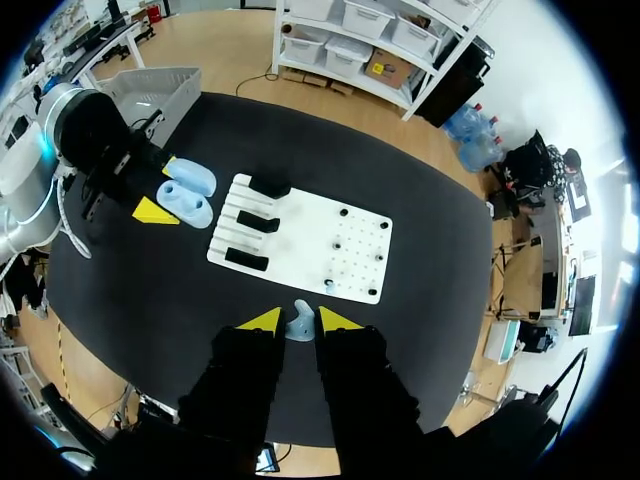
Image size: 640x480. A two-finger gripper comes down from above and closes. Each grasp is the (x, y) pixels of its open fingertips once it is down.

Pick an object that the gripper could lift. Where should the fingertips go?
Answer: [[254, 237], [262, 212]]

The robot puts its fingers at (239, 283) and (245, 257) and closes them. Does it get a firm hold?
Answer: No

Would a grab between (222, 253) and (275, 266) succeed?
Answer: Yes

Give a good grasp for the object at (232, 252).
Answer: [[244, 273], [252, 247]]

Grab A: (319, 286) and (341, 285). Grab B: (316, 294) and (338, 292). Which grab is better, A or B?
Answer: A

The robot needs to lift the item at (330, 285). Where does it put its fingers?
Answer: [[319, 286], [341, 284]]

